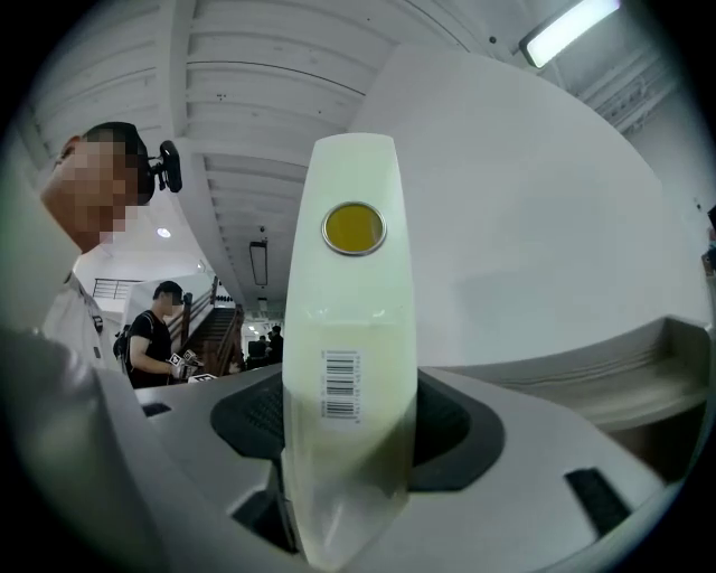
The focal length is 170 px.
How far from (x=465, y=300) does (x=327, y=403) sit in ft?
1.257

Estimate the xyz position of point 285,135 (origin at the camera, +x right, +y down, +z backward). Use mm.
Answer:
(-556, -1149, -1002)

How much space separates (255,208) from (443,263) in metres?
2.072

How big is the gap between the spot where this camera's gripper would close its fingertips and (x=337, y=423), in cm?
4.4

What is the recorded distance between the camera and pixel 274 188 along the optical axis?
151.5cm

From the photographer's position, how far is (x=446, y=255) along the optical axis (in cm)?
39.5

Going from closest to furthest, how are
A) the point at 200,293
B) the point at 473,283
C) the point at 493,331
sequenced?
the point at 493,331, the point at 473,283, the point at 200,293

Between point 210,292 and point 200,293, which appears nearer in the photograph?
point 200,293

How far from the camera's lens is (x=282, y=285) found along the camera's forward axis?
392.8 cm

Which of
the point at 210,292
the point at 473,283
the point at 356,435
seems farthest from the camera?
the point at 210,292

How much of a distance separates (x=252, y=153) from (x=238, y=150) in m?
0.105

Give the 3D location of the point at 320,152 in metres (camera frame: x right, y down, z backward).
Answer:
(-0.026, -0.093, -0.100)

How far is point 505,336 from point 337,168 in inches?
15.31

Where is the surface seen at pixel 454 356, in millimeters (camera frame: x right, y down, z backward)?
(236, 176, -358)

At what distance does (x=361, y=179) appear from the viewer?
9.5cm

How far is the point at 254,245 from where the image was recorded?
5.690 feet

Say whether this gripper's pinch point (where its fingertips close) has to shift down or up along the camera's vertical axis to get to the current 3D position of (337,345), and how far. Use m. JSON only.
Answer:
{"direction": "up", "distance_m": 0.025}

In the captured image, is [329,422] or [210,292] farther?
[210,292]

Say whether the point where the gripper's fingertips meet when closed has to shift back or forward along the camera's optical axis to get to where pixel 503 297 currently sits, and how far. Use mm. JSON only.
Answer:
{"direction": "forward", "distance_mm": 164}

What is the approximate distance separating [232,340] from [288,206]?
10.478ft

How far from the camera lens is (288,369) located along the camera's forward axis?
0.070 m

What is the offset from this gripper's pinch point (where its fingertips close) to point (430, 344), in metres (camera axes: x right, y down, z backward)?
(0.206, 0.112, -0.321)

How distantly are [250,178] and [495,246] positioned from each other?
193.6 centimetres

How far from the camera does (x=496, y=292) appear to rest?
0.285 m

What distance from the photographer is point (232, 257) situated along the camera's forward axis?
8.180 ft

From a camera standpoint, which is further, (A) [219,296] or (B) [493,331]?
(A) [219,296]

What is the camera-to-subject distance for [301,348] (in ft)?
0.240
